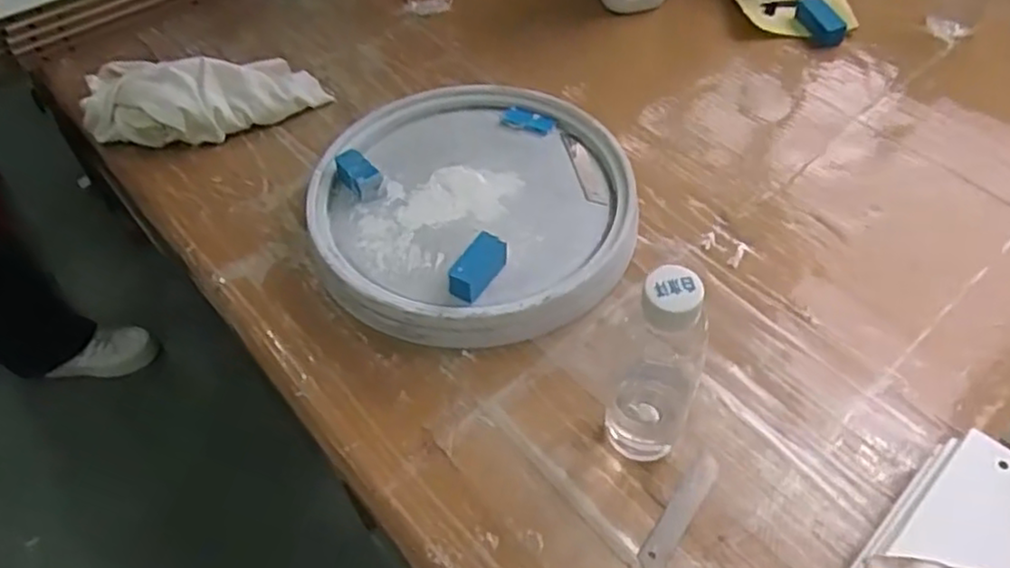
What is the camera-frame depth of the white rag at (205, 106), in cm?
75.0
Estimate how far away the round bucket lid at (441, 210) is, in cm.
65.0
